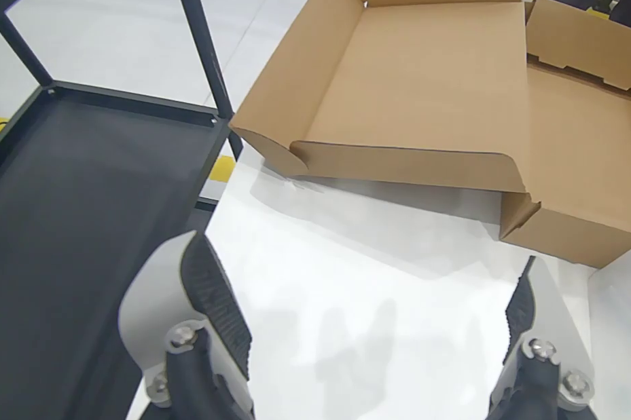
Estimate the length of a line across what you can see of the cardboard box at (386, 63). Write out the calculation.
True size ≈ 24.5 cm
Endpoints: (272, 56), (526, 73)
Apparent size = √((526 - 272)² + (73 - 56)²) = 255 px
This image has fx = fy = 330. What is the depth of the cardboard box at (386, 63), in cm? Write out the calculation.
Depth = focal length × true size / apparent size = 330 × 24.5 / 255 = 31.7 cm
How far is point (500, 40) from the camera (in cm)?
33.7
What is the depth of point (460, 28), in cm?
35.9
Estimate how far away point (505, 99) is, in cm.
29.6
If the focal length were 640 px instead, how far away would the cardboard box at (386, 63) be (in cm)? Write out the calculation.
Depth = focal length × true size / apparent size = 640 × 24.5 / 255 = 61.5 cm
